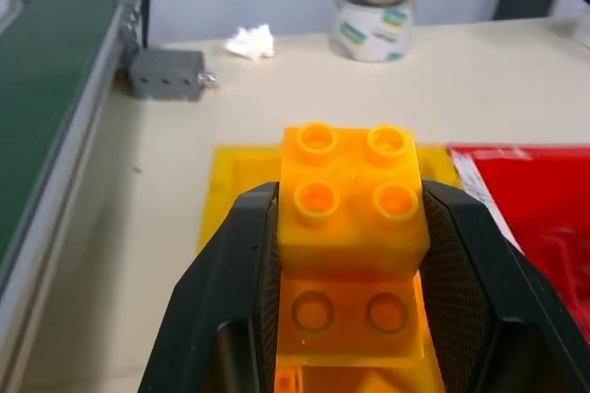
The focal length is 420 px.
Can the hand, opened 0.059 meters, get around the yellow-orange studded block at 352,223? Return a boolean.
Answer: true
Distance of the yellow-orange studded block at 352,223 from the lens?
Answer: 3.4 inches
